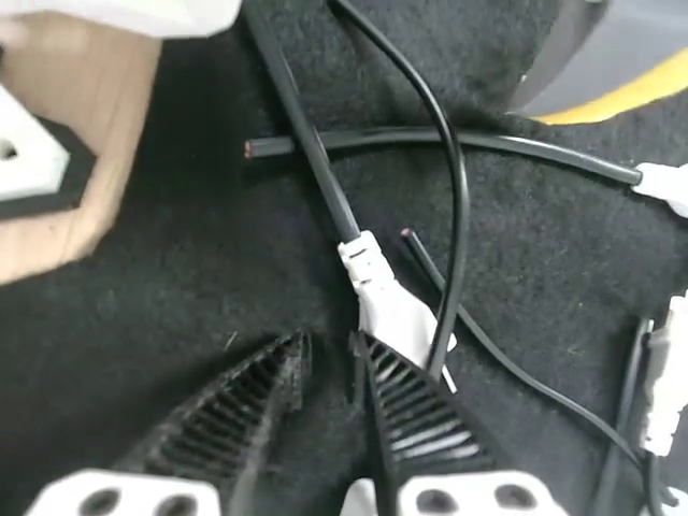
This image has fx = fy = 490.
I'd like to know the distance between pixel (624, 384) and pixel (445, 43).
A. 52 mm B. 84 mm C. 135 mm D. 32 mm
C.
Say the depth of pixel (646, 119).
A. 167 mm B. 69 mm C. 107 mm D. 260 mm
A.
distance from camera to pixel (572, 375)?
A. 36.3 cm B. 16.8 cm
B.
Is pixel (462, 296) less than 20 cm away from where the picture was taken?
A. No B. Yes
B.
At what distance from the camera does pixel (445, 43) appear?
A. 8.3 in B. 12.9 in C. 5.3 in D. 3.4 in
C.
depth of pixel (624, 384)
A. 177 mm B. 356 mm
A.
